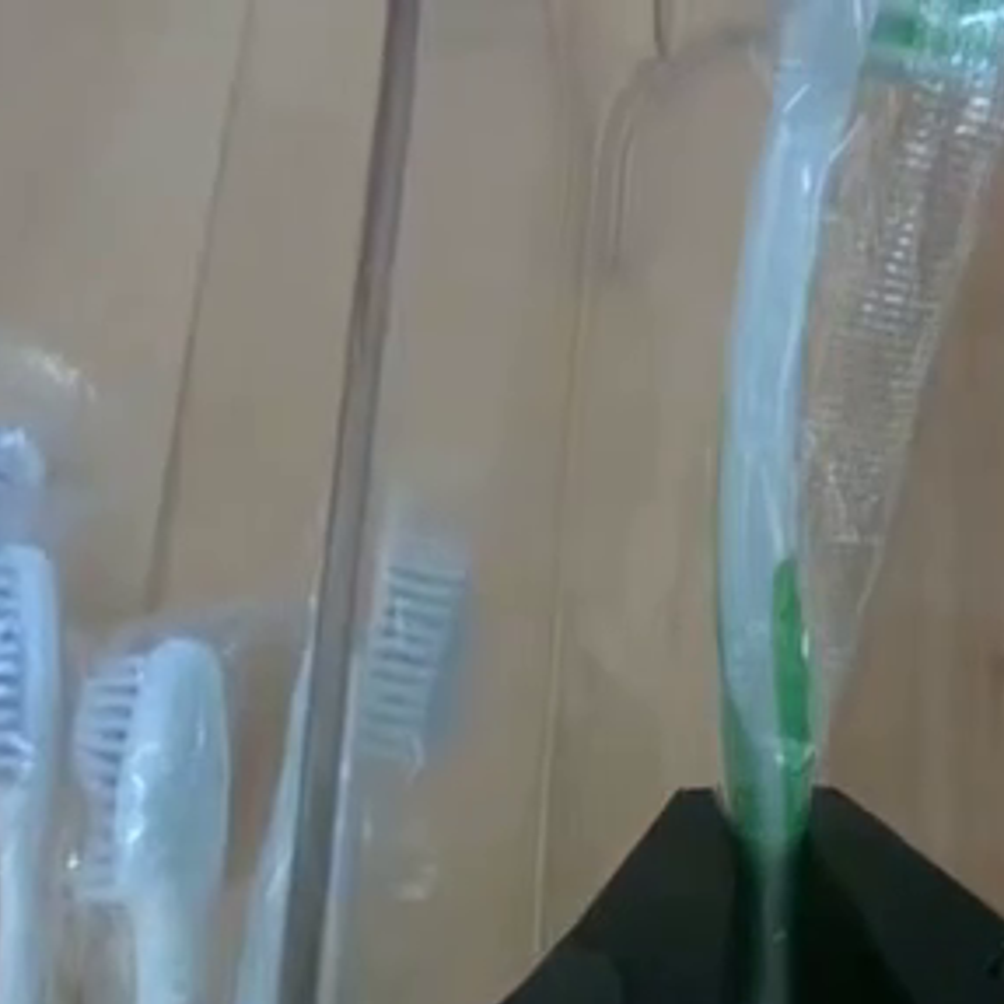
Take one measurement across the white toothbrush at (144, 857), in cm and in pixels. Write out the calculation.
Physical span ≈ 1.7 cm
Edge pixels: (82, 857), (222, 857)
Span in the image = 222 - 82 = 140 px
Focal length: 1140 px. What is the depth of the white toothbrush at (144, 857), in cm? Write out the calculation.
Depth = focal length × physical span / span in the image = 1140 × 1.7 / 140 = 13.8 cm
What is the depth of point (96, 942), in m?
0.143
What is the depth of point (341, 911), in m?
0.145
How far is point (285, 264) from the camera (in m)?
0.158
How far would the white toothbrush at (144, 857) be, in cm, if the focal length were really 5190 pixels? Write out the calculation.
Depth = focal length × physical span / span in the image = 5190 × 1.7 / 140 = 63.0 cm
